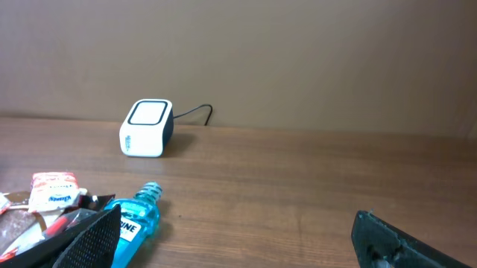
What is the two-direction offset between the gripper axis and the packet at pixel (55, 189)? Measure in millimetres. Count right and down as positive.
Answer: [-245, 132]
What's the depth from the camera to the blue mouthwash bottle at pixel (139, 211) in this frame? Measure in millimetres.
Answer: 306
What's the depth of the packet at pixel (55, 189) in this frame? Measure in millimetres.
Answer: 323
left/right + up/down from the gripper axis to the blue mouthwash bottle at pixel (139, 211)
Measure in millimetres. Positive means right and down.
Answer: [-124, 146]
